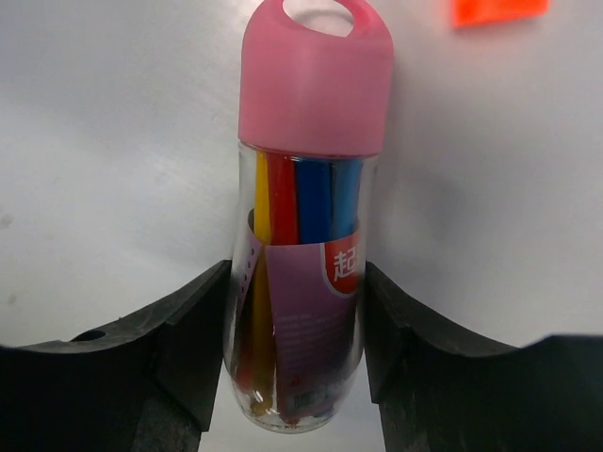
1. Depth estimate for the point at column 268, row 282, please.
107 millimetres
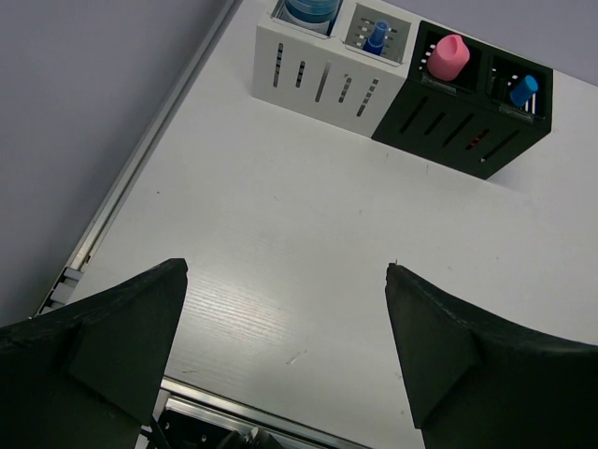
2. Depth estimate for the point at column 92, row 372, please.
84 millimetres
